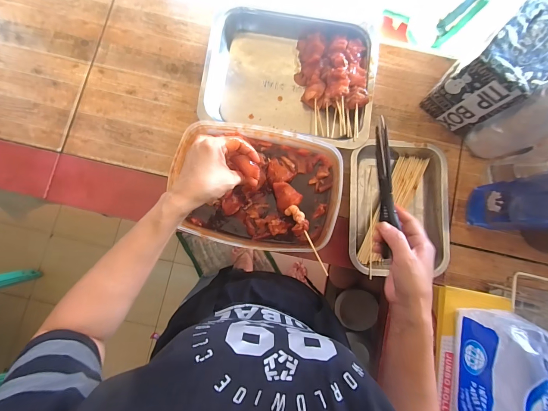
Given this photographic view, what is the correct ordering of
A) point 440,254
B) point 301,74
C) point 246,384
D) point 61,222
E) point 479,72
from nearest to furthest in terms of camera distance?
point 246,384 < point 479,72 < point 440,254 < point 301,74 < point 61,222

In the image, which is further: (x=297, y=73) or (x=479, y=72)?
(x=297, y=73)

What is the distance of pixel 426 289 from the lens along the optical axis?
1.130ft

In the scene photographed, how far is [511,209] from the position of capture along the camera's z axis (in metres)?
0.518

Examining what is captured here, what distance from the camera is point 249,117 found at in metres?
0.585

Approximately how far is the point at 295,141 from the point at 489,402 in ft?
1.500

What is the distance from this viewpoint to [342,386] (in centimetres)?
24.0

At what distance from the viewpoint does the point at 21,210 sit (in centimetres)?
83.6

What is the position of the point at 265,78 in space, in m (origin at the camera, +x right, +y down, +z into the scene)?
(-0.018, -0.271, 0.595)

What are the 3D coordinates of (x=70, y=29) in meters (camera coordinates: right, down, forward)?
(-0.433, -0.375, 0.594)

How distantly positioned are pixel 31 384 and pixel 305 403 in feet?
0.760

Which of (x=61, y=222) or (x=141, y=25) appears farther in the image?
(x=61, y=222)

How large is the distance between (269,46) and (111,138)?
38.3cm

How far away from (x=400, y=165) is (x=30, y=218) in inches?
61.48

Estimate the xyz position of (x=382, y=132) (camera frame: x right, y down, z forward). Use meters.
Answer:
(0.147, -0.099, 0.378)

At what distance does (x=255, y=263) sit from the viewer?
4.368ft

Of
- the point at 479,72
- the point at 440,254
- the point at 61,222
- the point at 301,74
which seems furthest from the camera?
the point at 61,222

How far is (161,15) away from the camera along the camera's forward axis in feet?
1.979

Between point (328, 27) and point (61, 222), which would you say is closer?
point (328, 27)

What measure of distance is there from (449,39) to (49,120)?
1.229m

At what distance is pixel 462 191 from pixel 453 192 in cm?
2.4

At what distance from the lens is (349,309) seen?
1111mm

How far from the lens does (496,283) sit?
1.787 feet
